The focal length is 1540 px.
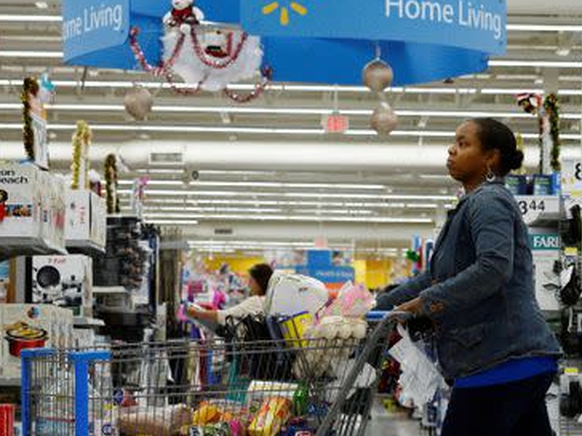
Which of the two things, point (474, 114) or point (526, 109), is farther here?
point (474, 114)

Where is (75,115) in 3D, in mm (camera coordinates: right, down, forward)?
(-3681, -1748, 26659)

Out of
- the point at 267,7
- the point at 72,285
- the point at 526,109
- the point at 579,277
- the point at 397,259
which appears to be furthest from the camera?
the point at 397,259

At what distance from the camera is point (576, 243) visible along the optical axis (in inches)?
327

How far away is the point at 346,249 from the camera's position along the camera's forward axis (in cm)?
4173

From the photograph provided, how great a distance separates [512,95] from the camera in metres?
24.1

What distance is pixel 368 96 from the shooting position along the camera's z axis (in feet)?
79.4

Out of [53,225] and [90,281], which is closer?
[53,225]

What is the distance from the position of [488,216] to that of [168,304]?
35.5 feet

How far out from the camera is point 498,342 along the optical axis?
469 centimetres

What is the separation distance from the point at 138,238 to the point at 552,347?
7.57 m

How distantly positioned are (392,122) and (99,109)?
15.1 m

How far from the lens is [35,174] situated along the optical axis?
787cm

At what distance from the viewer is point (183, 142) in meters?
25.6

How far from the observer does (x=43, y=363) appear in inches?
194

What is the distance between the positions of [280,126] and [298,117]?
1.15 ft

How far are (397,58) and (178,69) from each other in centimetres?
158

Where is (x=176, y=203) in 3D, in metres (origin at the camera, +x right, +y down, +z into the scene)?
(-2.73, -0.34, 37.10)

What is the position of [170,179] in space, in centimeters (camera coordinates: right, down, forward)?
(-232, -73, 2980)

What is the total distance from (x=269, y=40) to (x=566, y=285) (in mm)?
2151

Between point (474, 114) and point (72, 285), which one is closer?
point (72, 285)

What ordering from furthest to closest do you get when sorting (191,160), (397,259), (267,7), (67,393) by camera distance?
1. (397,259)
2. (191,160)
3. (267,7)
4. (67,393)

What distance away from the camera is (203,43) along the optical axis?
7757 millimetres
